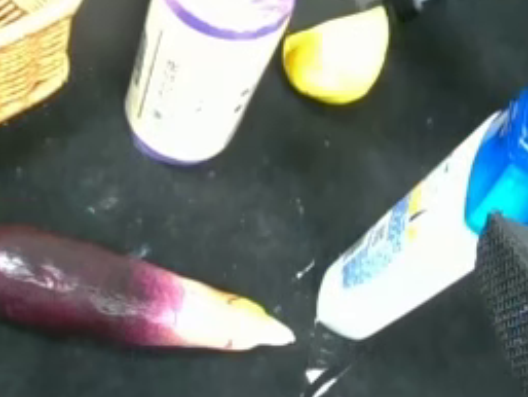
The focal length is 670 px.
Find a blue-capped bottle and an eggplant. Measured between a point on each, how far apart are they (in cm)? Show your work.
Blue-capped bottle: at (516, 167), depth ≈ 23.2 cm
Eggplant: at (70, 289), depth ≈ 30.4 cm
Difference across the image ≈ 17.4 cm
Depth difference = 30.4 - 23.2 = 7.2 cm
Straight-line distance = sqrt(difference across the image^2 + depth difference^2) = sqrt(17.4^2 + 7.2^2) = 18.8 cm
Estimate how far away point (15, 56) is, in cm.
33.3
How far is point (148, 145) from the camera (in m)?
0.380
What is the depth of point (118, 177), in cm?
37.5
